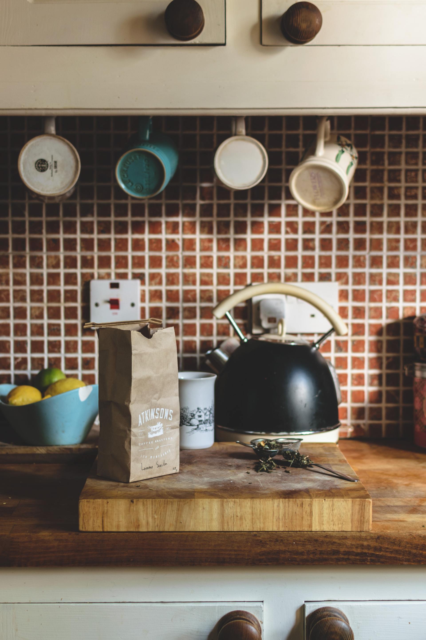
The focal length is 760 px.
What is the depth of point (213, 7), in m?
1.072
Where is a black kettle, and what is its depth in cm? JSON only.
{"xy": [275, 373], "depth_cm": 112.5}
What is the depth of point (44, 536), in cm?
91.5
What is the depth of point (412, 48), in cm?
107.2
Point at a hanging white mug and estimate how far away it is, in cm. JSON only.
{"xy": [324, 171], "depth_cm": 116.3}
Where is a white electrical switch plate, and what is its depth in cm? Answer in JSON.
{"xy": [308, 312], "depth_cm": 132.2}
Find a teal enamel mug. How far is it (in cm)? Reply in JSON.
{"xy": [147, 162], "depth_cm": 117.5}
